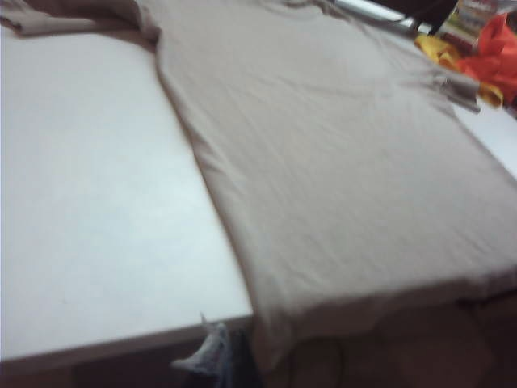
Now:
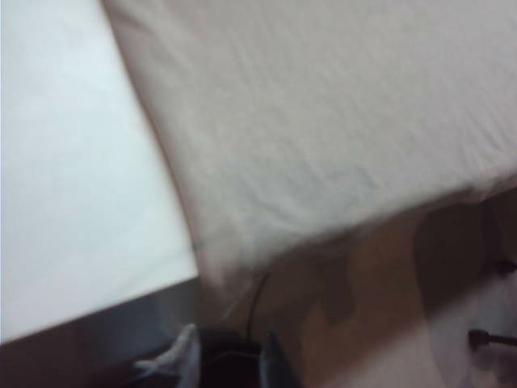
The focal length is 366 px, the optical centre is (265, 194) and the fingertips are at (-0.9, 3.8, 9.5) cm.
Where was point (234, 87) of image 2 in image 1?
[272, 204]
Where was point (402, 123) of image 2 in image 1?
[395, 230]
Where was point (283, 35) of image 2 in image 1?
[301, 177]
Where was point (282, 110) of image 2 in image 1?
[304, 218]
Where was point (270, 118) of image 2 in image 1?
[296, 222]
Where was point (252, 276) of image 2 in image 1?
[290, 322]
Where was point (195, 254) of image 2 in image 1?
[251, 298]
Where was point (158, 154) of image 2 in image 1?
[227, 236]
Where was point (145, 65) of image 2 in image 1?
[220, 190]
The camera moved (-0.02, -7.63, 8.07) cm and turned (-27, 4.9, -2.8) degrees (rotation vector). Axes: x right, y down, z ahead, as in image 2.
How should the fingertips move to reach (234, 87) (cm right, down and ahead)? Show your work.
Same point in image 1: (272, 204)
Lens distortion: small
Without the rotation = (272, 204) rotated by (27, -4.9, 2.8) degrees = (243, 19)
Shift in y = 19 − 87 = -68 px
Pixels from centre = 19 − 194 = -175 px
Depth = (focal length × move down − pixels from centre × move ahead) ÷ shift = (366 × (-7.63) − (-175) × 8.07) ÷ (-68) = (-2792.58 − (-1412.25)) ÷ (-68) = -1380.33 ÷ (-68) = 20.3 cm
Right of the camera = (x − centre x) × depth ÷ focal length = (234 − 265) × 20.3 ÷ 366 = -1.7 cm
Down from the camera = (y − centre y) × depth ÷ focal length = (87 − 194) × 20.3 ÷ 366 = -5.9 cm
From the fingertips = (right, down, depth) − fingertips = (-1.7, -5.9, 20.3) − (-0.9, 3.8, 9.5) = (-0.8, -9.7, 10.8) cm
Would the fingertips close on that exact spot? no
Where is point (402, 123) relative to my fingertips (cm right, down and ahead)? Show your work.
Same point in image 1: (395, 230)
Lens distortion: small
Without the rotation = (395, 230) rotated by (27, -4.9, 2.8) degrees = (370, 58)
Shift in y = 58 − 123 = -65 px
Pixels from centre = 58 − 194 = -136 px
Depth = (focal length × move down − pixels from centre × move ahead) ÷ shift = (366 × (-7.63) − (-136) × 8.07) ÷ (-65) = (-2792.58 − (-1097.52)) ÷ (-65) = -1695.06 ÷ (-65) = 26.1 cm
Right of the camera = (x − centre x) × depth ÷ focal length = (402 − 265) × 26.1 ÷ 366 = 9.8 cm
Down from the camera = (y − centre y) × depth ÷ focal length = (123 − 194) × 26.1 ÷ 366 = -5.1 cm
From the fingertips = (right, down, depth) − fingertips = (9.8, -5.1, 26.1) − (-0.9, 3.8, 9.5) = (10.7, -8.9, 16.6) cm
Would the fingertips close on that exact spot? no
